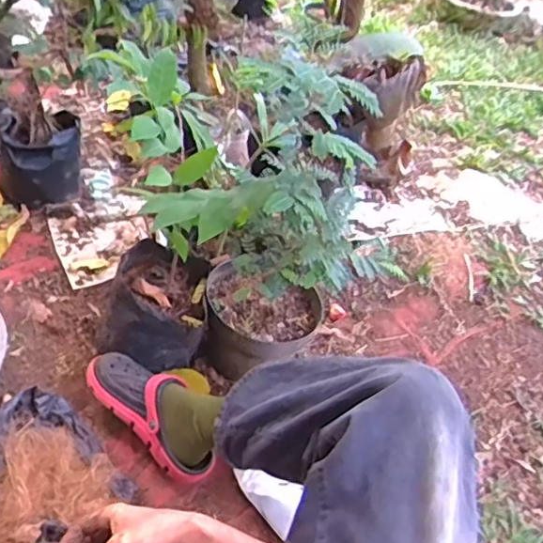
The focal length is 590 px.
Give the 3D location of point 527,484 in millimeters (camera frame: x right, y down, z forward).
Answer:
(428, 358, 1042)

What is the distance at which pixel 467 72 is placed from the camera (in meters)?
2.242

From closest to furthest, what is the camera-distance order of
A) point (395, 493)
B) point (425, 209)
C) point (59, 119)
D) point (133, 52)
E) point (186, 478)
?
1. point (395, 493)
2. point (133, 52)
3. point (186, 478)
4. point (59, 119)
5. point (425, 209)

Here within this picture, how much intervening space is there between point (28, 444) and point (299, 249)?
1.570ft

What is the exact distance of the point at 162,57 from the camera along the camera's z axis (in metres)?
0.834

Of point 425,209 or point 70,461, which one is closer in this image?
point 70,461

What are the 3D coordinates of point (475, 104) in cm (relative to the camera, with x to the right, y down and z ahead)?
(66.3, -54.5, 199.8)

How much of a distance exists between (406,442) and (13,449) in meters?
0.523

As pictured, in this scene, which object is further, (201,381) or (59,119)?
(59,119)

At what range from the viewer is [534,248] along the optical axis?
4.984 ft

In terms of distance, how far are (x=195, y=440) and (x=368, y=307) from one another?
538 mm

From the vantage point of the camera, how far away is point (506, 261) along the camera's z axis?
1.437 metres

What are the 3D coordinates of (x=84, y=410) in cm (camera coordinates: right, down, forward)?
(-31.5, 23.2, 97.6)

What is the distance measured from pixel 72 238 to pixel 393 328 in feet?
2.332

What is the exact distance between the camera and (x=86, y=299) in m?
1.157

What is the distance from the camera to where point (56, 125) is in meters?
1.289

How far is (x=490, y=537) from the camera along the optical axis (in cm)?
95.6

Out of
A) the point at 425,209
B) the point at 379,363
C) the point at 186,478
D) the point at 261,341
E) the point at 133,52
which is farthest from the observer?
the point at 425,209

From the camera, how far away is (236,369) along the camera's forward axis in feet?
3.453

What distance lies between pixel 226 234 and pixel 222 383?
0.284 metres

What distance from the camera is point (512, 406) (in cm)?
116.1

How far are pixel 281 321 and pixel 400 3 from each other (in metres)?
2.128

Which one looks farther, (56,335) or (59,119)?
(59,119)
